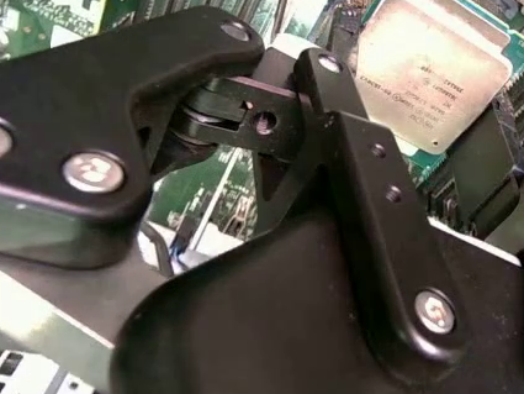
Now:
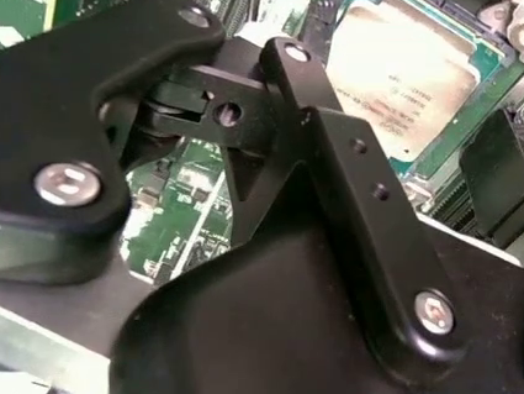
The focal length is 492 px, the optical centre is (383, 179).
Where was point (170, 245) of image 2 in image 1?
[194, 196]
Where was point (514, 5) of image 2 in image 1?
out of view
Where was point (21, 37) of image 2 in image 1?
out of view
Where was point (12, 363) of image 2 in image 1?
on the gripper
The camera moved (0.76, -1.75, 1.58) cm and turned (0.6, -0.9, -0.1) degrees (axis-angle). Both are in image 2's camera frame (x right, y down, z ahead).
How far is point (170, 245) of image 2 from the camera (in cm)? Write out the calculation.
In image 1: (194, 196)
Lens distortion: small
With the camera's turn undone = (194, 196) rotated by (-0.6, 0.9, 0.1) degrees = (203, 201)
Disparity in y = 201 − 245 = -44 px
Pixels from centre = 201 − 179 = 22 px
Depth = (focal length × move down − pixels from centre × move ahead) / disparity = (492 × (-1.75) − 22 × 1.58) / (-44) = (-861 − 34.76) / (-44) = -895.76 / (-44) = 20.4 cm
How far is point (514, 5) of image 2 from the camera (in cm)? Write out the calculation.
In image 1: out of view, so can't triangulate
Depth by eye ≈ 12.7 cm
